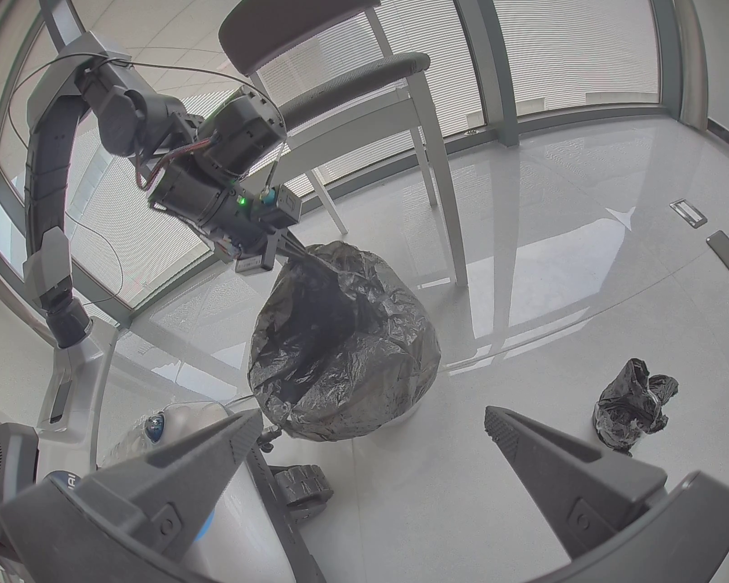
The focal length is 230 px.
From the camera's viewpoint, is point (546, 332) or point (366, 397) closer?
point (366, 397)

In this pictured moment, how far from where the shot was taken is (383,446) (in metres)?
0.367

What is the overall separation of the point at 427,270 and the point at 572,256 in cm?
35.9

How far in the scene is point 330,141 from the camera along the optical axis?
28.6cm

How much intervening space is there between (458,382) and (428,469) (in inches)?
6.28

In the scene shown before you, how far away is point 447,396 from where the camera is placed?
38.0 centimetres

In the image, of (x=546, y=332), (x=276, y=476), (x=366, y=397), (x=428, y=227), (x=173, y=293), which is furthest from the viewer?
(x=173, y=293)

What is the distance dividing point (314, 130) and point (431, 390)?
45.9cm

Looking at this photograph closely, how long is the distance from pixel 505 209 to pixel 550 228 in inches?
5.80

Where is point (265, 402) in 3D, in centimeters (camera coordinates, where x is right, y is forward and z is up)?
(-11.1, 23.3, -12.3)

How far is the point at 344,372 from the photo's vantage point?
0.751ft

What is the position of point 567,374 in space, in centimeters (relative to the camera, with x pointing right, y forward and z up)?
(34.6, 30.4, -14.1)

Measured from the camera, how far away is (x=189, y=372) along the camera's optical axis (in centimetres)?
73.2

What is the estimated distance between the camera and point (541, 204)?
554 millimetres

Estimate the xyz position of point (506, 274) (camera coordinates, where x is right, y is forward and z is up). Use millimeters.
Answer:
(321, 478, 39)

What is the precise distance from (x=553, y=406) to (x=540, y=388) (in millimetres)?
38

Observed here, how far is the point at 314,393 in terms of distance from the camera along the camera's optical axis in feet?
0.728

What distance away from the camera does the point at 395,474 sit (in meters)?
0.328

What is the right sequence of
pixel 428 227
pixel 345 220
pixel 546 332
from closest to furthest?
1. pixel 546 332
2. pixel 428 227
3. pixel 345 220

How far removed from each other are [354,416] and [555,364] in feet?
1.186

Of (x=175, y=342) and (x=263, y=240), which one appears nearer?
(x=263, y=240)

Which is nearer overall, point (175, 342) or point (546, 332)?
point (546, 332)

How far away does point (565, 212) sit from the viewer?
0.501 meters
